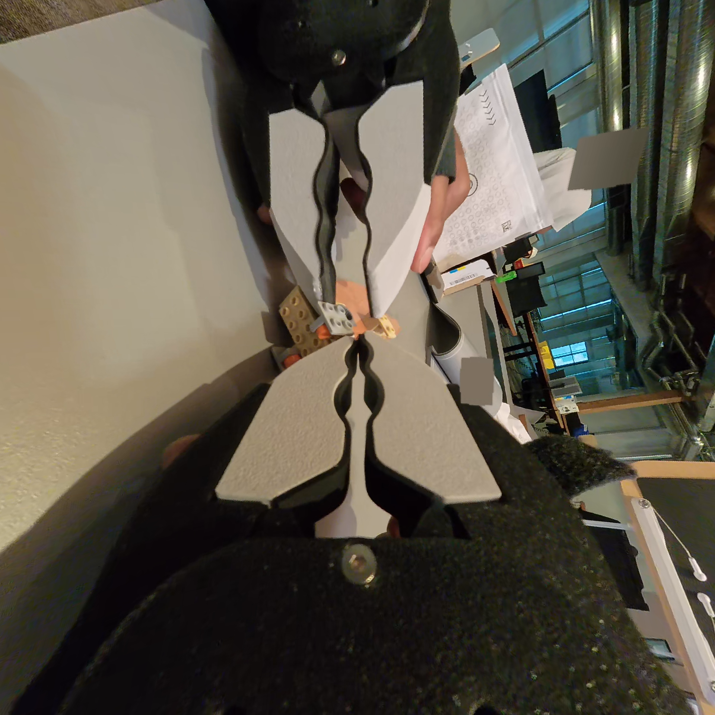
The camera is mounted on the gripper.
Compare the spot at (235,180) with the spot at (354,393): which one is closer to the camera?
The spot at (235,180) is the nearer one.

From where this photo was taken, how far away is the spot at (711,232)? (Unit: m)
Somewhere near 3.897 meters.

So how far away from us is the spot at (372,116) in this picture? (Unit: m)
I'd say 0.122 meters.

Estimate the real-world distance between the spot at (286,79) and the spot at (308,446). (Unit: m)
My estimate is 0.151 meters.

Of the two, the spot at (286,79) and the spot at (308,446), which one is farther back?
The spot at (286,79) sits farther back.

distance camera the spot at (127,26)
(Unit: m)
It's roughly 0.125 meters from the lens.

